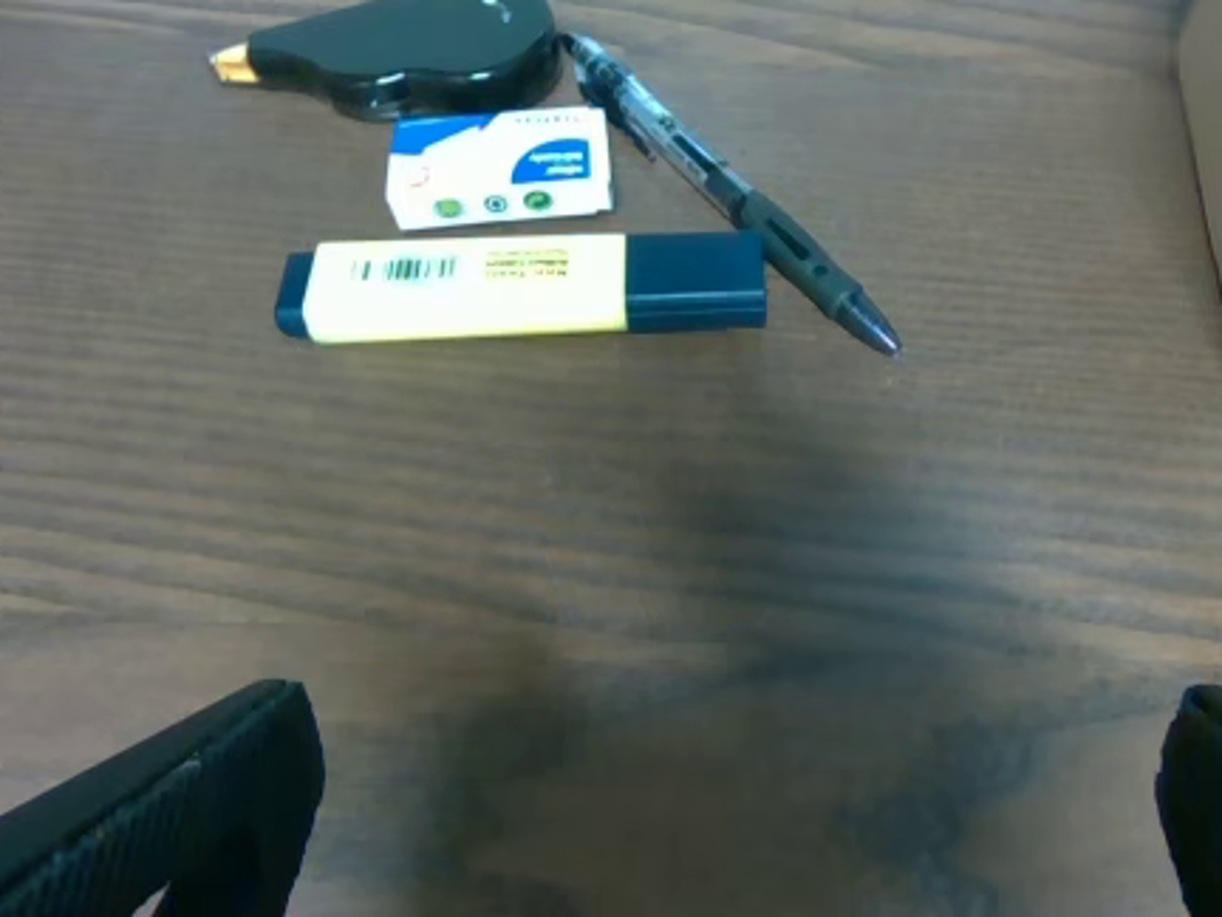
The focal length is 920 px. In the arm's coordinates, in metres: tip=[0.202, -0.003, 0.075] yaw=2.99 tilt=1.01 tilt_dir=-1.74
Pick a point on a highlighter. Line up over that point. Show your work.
Highlighter: pixel (439, 290)
Spot straight below the gripper: (713, 841)
Error right in the picture ≈ -0.066 m
Error up in the picture ≈ 0.115 m
Picture right, in the arm's axes = (cos(yaw), sin(yaw)) = (cos(2.99), sin(2.99)) = (-0.989, 0.151)
Picture up, in the arm's axes = (-sin(yaw), cos(yaw)) = (-0.151, -0.989)
Move = error right × picture right + error up × picture up = -0.066 × (-0.989, 0.151) + 0.115 × (-0.151, -0.989) = (0.048, -0.124) m
Target = tip + move = (0.202, -0.003) + (0.048, -0.124) = (0.250, -0.127) m
Length of the move = √(0.048² + (-0.124)²) = 0.133 m
Already lined up (within 0.02 m)? 0.133 ≥ 0.02, so no
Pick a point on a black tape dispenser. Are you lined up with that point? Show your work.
Black tape dispenser: pixel (439, 49)
Spot straight below the gripper: (713, 841)
Error right in the picture ≈ -0.080 m
Error up in the picture ≈ 0.196 m
Picture right, in the arm's axes = (cos(yaw), sin(yaw)) = (cos(2.99), sin(2.99)) = (-0.989, 0.151)
Picture up, in the arm's axes = (-sin(yaw), cos(yaw)) = (-0.151, -0.989)
Move = error right × picture right + error up × picture up = -0.080 × (-0.989, 0.151) + 0.196 × (-0.151, -0.989) = (0.050, -0.206) m
Target = tip + move = (0.202, -0.003) + (0.050, -0.206) = (0.252, -0.209) m
Length of the move = √(0.050² + (-0.206)²) = 0.212 m
Lined up (within 0.02 m)? 0.212 ≥ 0.02, so no
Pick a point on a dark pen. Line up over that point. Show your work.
Dark pen: pixel (618, 91)
Spot straight below the gripper: (713, 841)
Error right in the picture ≈ -0.030 m
Error up in the picture ≈ 0.191 m
Picture right, in the arm's axes = (cos(yaw), sin(yaw)) = (cos(2.99), sin(2.99)) = (-0.989, 0.151)
Picture up, in the arm's axes = (-sin(yaw), cos(yaw)) = (-0.151, -0.989)
Move = error right × picture right + error up × picture up = -0.030 × (-0.989, 0.151) + 0.191 × (-0.151, -0.989) = (0.001, -0.193) m
Target = tip + move = (0.202, -0.003) + (0.001, -0.193) = (0.203, -0.196) m
Length of the move = √(0.001² + (-0.193)²) = 0.193 m
Already lined up (within 0.02 m)? 0.193 ≥ 0.02, so no
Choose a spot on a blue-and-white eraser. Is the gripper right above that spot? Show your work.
Blue-and-white eraser: pixel (485, 168)
Spot straight below the gripper: (713, 841)
Error right in the picture ≈ -0.061 m
Error up in the picture ≈ 0.153 m
Picture right, in the arm's axes = (cos(yaw), sin(yaw)) = (cos(2.99), sin(2.99)) = (-0.989, 0.151)
Picture up, in the arm's axes = (-sin(yaw), cos(yaw)) = (-0.151, -0.989)
Move = error right × picture right + error up × picture up = -0.061 × (-0.989, 0.151) + 0.153 × (-0.151, -0.989) = (0.037, -0.161) m
Target = tip + move = (0.202, -0.003) + (0.037, -0.161) = (0.239, -0.164) m
Length of the move = √(0.037² + (-0.161)²) = 0.165 m
Lined up (within 0.02 m)? 0.165 ≥ 0.02, so no
